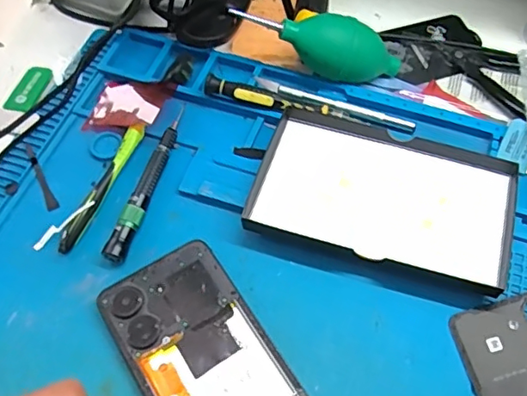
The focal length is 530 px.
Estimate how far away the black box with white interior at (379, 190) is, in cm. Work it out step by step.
Opposite edges: (259, 166), (513, 233)
Real size parallel to the image plane ≈ 18.8 cm
Apparent size = √((513 - 259)² + (233 - 166)²) = 263 px
Distance from the camera = focal length · real size / apparent size = 530 · 18.8 / 263 = 37.9 cm
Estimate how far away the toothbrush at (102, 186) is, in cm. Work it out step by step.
Opposite edges: (141, 123), (60, 252)
Real size parallel to the image plane ≈ 10.8 cm
Apparent size = √((141 - 60)² + (252 - 123)²) = 152 px
Distance from the camera = focal length · real size / apparent size = 530 · 10.8 / 152 = 37.7 cm
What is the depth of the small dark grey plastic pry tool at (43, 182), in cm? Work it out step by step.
Opposite edges: (27, 144), (54, 210)
Real size parallel to the image plane ≈ 5.1 cm
Apparent size = √((54 - 27)² + (210 - 144)²) = 71 px
Distance from the camera = focal length · real size / apparent size = 530 · 5.1 / 71 = 38.1 cm
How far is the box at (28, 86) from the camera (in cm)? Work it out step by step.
Opposite edges: (45, 67), (14, 111)
Real size parallel to the image plane ≈ 4.3 cm
Apparent size = √((45 - 14)² + (111 - 67)²) = 54 px
Distance from the camera = focal length · real size / apparent size = 530 · 4.3 / 54 = 42.2 cm
